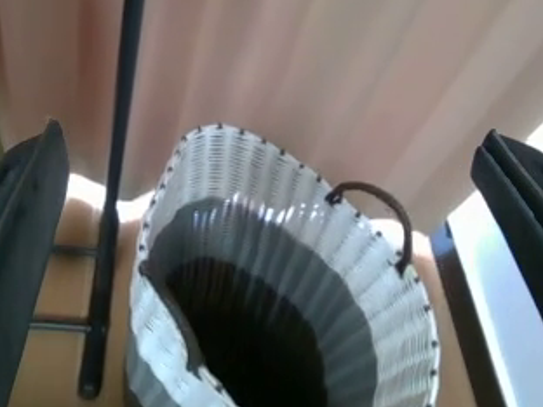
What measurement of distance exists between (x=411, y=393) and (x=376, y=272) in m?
0.161

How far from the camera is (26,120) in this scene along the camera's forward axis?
97.5cm

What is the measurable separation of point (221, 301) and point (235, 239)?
0.452 ft

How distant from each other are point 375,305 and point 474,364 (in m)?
0.477

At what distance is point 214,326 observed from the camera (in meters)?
1.049

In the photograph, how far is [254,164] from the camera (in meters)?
0.877

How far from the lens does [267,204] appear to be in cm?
91.1

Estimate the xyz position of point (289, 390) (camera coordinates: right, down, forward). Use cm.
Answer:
(3.1, 33.1, 102.2)

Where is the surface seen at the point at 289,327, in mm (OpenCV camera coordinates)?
(31, 222, 1026)

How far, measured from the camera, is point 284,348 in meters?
1.040

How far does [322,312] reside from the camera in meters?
0.940

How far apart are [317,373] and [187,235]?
0.322 m

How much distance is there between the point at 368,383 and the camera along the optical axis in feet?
2.743

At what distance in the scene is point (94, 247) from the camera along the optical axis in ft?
3.458

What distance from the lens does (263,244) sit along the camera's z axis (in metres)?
0.974

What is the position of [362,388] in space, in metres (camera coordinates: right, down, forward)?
(0.131, 0.269, 0.843)

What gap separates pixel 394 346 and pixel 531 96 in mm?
542
